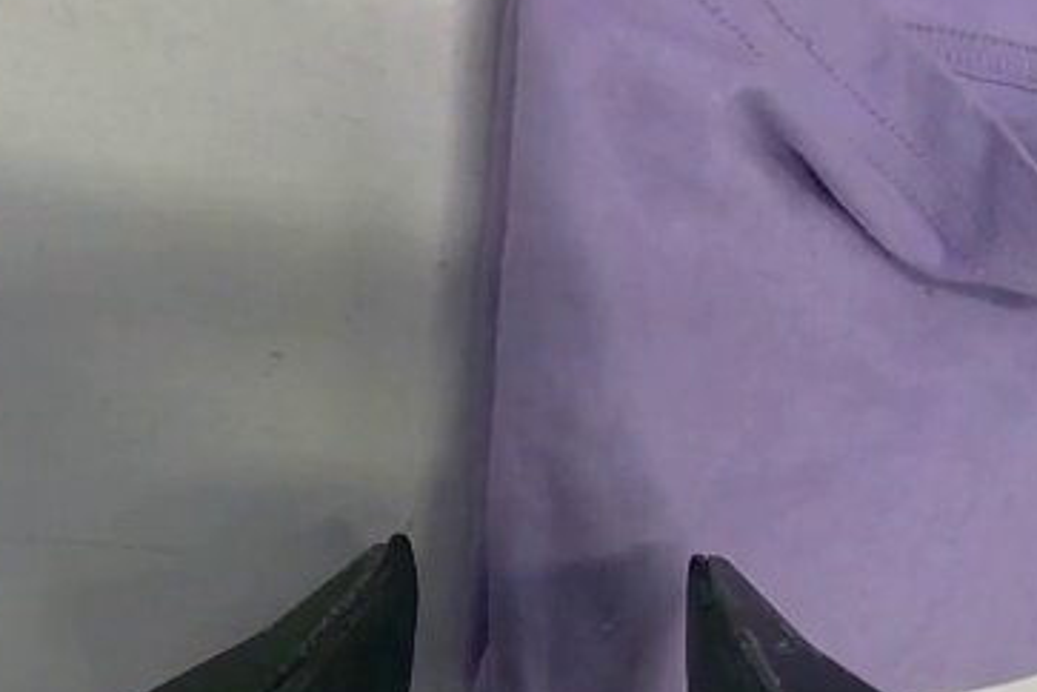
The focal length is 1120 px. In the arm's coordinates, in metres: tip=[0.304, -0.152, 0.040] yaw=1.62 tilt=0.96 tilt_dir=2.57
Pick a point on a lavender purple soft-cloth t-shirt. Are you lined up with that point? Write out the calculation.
Lavender purple soft-cloth t-shirt: pixel (898, 198)
Going straight down, the gripper lands at: (504, 559)
Gap right in the image ≈ 0.081 m
Gap up in the image ≈ 0.053 m
Image right, in the arm's axes = (cos(yaw), sin(yaw)) = (cos(1.62), sin(1.62)) = (-0.049, 0.999)
Image up, in the arm's axes = (-sin(yaw), cos(yaw)) = (-0.999, -0.049)
Move = gap right × image right + gap up × image up = 0.081 × (-0.049, 0.999) + 0.053 × (-0.999, -0.049) = (-0.057, 0.078) m
New position = tip + move = (0.304, -0.152) + (-0.057, 0.078) = (0.247, -0.074) m
Distance to move = √((-0.057)² + 0.078²) = 0.097 m
Lined up (within 0.02 m)? 0.097 ≥ 0.02, so no
